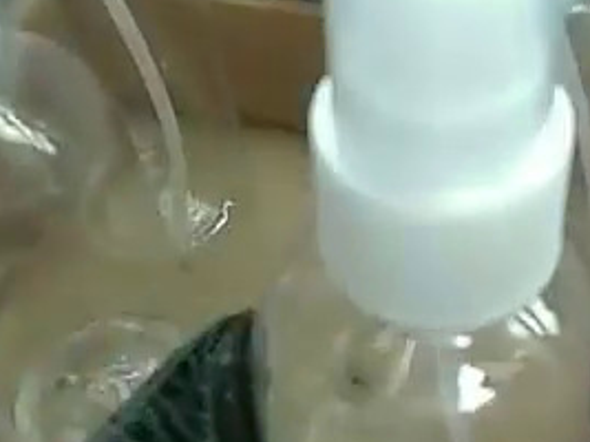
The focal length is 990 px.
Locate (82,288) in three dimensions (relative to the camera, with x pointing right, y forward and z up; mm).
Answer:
(-44, 221, -14)

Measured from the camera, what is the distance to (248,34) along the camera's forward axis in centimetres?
21.9

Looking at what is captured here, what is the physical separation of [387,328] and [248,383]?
0.076 feet

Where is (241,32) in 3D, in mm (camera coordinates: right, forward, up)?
(-11, 219, 41)

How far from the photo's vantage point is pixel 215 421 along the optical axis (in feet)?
0.356

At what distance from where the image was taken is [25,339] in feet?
0.708

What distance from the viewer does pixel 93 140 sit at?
13.8 cm

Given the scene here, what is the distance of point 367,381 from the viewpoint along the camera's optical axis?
106 mm

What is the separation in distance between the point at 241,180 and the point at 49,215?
0.100m

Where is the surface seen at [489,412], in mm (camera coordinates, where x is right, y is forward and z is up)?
(20, 104, -20)

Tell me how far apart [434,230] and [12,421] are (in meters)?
0.139

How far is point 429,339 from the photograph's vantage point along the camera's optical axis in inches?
3.91

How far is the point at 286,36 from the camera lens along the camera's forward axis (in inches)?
8.51

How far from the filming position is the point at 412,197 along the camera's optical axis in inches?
3.39

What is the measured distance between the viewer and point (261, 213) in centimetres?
22.7
